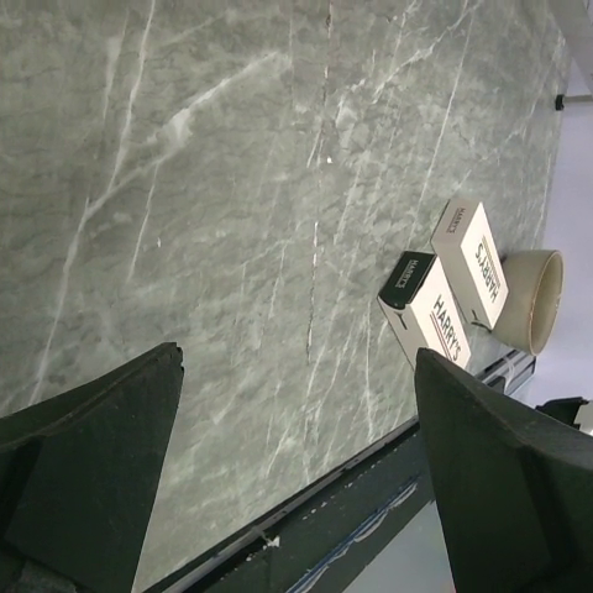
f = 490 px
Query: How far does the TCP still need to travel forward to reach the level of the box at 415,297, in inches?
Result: about 7.0 in
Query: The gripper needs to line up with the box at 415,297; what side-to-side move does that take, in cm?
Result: right 8.5 cm
